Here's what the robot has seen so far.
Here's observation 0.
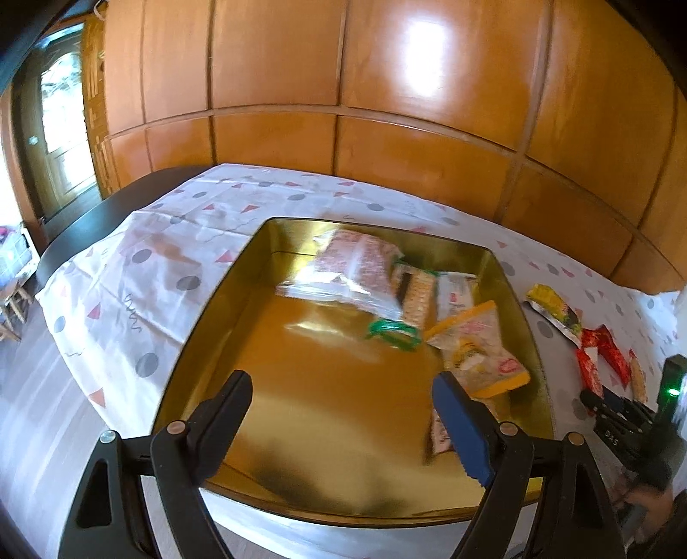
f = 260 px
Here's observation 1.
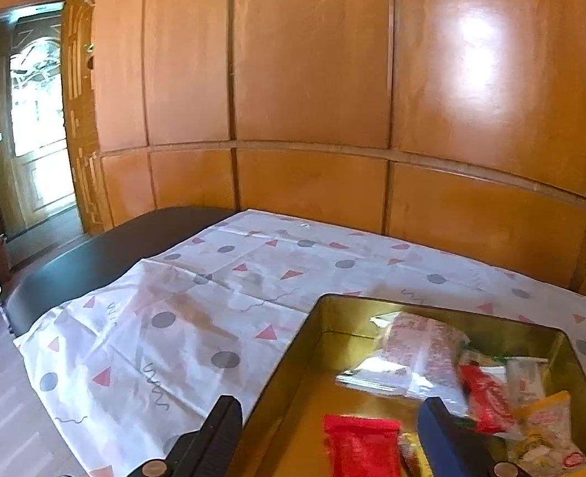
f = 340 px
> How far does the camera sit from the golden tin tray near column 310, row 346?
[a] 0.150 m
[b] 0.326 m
[b]
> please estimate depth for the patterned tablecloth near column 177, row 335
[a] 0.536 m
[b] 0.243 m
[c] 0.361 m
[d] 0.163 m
[c]
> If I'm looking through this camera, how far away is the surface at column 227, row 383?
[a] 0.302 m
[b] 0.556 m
[a]
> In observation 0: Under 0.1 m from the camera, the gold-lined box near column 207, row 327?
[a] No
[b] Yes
[a]
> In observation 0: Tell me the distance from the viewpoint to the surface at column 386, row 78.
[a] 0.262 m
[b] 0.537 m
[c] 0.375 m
[c]
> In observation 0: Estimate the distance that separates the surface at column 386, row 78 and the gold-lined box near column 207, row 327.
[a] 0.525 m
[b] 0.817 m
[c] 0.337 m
[a]
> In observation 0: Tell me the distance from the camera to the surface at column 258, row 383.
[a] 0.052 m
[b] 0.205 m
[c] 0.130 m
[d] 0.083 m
[b]
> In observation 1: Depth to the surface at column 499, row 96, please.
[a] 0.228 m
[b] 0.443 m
[b]
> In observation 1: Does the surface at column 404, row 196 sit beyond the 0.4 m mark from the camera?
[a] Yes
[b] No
[a]
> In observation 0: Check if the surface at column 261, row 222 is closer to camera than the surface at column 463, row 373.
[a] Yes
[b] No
[b]
